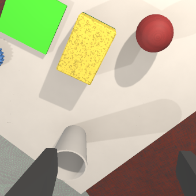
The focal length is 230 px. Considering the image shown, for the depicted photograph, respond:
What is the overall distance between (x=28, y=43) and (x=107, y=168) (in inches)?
12.05

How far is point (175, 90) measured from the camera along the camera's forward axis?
0.423m

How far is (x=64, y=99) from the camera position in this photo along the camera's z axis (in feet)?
1.444

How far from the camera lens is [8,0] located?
0.364m

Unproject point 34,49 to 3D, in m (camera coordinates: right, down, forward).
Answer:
(-0.110, -0.084, 0.402)

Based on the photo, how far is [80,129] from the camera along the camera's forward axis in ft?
1.497

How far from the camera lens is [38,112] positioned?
45.4 centimetres

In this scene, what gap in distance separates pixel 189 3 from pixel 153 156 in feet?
0.991

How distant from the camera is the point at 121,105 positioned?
44.1 centimetres

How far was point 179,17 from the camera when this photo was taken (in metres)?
0.370

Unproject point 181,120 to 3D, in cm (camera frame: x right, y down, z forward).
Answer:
(16.4, 4.5, 44.9)

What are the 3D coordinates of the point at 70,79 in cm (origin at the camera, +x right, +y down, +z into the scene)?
(-5.1, -3.3, 42.3)

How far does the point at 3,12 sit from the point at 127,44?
0.207 m

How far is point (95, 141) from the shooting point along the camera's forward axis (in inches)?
18.83

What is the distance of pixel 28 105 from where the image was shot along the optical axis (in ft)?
1.473
